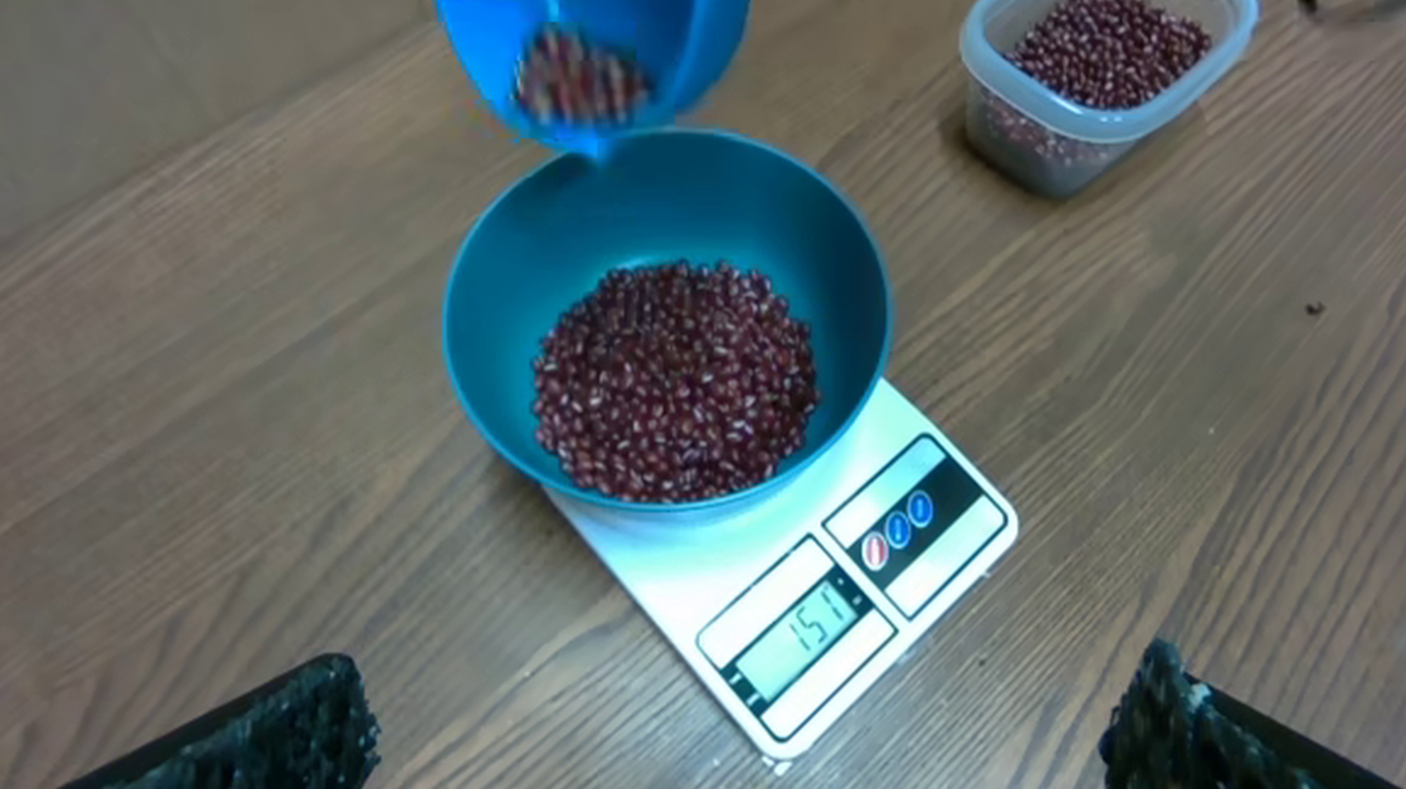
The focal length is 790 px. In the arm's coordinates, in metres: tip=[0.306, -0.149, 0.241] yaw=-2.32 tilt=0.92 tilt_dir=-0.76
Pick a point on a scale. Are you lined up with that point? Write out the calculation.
Scale: at (853, 588)
Where the gripper would land if it went straight down: (740, 784)
Error right in the image: about 0.047 m
Error up in the image: about 0.076 m
Image right, in the arm's axes = (cos(yaw), sin(yaw)) = (cos(-2.32), sin(-2.32)) = (-0.681, -0.732)
Image up, in the arm's axes = (-sin(yaw), cos(yaw)) = (0.732, -0.681)
Move = error right * image right + error up * image up = 0.047 * (-0.681, -0.732) + 0.076 * (0.732, -0.681) = (0.024, -0.086) m
New position = tip + move = (0.306, -0.149) + (0.024, -0.086) = (0.330, -0.235) m
Length of the move = sqrt(0.024^2 + (-0.086)^2) = 0.089 m
Lined up (within 0.02 m)? 0.089 >= 0.02, so no
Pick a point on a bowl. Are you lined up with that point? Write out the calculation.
Bowl: at (501, 273)
Where the gripper would land if it went straight down: (740, 784)
Error right in the image: about -0.102 m
Error up in the image: about 0.186 m
Image right, in the arm's axes = (cos(yaw), sin(yaw)) = (cos(-2.32), sin(-2.32)) = (-0.681, -0.732)
Image up, in the arm's axes = (-sin(yaw), cos(yaw)) = (0.732, -0.681)
Move = error right * image right + error up * image up = -0.102 * (-0.681, -0.732) + 0.186 * (0.732, -0.681) = (0.206, -0.052) m
New position = tip + move = (0.306, -0.149) + (0.206, -0.052) = (0.512, -0.201) m
Length of the move = sqrt(0.206^2 + (-0.052)^2) = 0.212 m
Lined up (within 0.02 m)? 0.212 >= 0.02, so no
